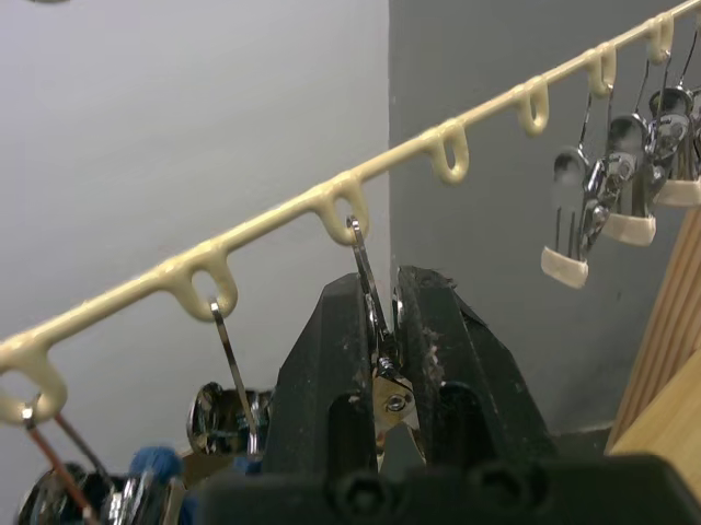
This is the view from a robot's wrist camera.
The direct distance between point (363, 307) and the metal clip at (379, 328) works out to 0.010 metres.
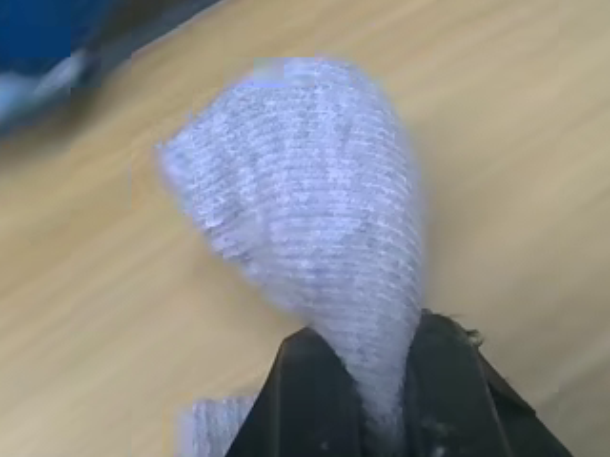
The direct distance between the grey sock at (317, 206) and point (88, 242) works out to 0.057 metres.
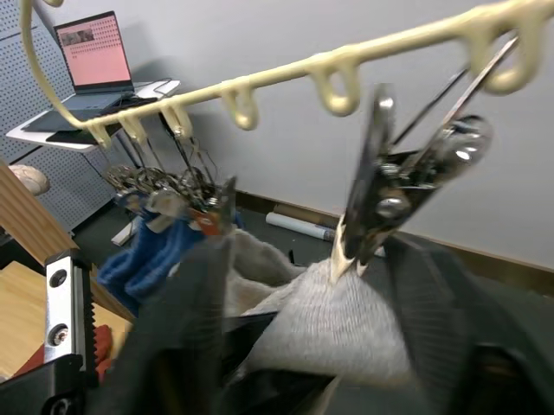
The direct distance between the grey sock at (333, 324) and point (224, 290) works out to 0.031 metres.
